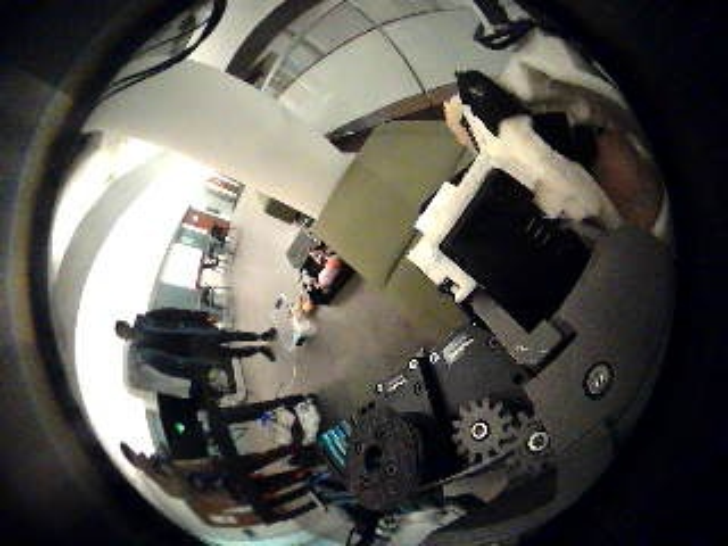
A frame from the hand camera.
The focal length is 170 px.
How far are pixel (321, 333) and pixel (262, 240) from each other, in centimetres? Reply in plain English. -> The 3D distance between pixel (321, 333) and pixel (262, 240) comes to 255.5 centimetres.
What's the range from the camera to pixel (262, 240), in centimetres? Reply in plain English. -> In this image, the depth of pixel (262, 240) is roughly 303.5 centimetres.
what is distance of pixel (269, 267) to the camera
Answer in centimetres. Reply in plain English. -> The camera is separated from pixel (269, 267) by 250.9 centimetres.
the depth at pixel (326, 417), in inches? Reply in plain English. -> Pixel (326, 417) appears at a camera distance of 46.5 inches.
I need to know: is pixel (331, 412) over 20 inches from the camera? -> Yes.
